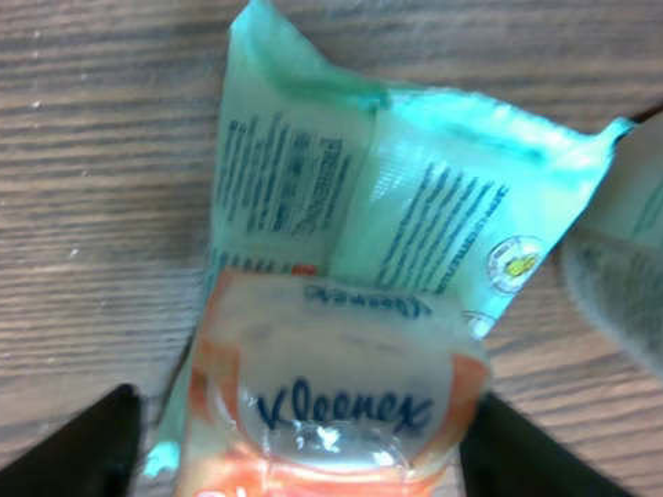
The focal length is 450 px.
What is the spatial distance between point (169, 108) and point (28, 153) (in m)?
0.04

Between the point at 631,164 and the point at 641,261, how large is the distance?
2.3 centimetres

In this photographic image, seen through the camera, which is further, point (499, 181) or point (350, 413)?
point (499, 181)

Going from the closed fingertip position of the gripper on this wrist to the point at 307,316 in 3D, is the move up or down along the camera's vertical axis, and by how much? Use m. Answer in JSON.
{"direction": "up", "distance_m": 0.022}

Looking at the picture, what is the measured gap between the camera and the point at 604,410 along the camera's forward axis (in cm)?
15.2

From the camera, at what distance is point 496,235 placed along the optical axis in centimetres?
9.7

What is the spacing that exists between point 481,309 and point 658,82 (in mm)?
68

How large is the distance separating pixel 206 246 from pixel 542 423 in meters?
0.12

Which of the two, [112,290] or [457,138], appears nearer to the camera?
[457,138]

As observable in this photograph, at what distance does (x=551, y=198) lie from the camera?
9.7cm

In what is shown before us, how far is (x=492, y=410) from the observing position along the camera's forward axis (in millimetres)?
79

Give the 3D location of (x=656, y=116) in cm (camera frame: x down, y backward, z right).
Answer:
(-3.2, -11.4, 7.8)

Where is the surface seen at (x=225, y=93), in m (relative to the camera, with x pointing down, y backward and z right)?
(-0.032, -0.092, -0.022)

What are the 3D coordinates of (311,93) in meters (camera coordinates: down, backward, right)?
(-0.031, -0.090, -0.004)

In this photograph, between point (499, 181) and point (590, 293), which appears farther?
point (590, 293)

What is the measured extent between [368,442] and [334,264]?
0.04m

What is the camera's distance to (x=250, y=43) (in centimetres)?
9.1

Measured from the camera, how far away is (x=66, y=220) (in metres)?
0.11

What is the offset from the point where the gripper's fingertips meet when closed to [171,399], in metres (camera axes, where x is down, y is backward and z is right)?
(0.012, -0.036, -0.039)

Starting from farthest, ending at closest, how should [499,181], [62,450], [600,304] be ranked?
[600,304], [499,181], [62,450]

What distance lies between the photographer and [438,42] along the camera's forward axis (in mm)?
102

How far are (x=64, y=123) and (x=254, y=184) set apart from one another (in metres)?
0.05

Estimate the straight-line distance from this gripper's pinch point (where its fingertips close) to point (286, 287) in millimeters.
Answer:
28

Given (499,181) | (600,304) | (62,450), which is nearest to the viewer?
(62,450)

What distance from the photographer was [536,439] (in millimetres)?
71

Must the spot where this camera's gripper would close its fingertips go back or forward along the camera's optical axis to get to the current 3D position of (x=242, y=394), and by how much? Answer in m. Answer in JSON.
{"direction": "back", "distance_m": 0.024}

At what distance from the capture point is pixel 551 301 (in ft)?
0.44
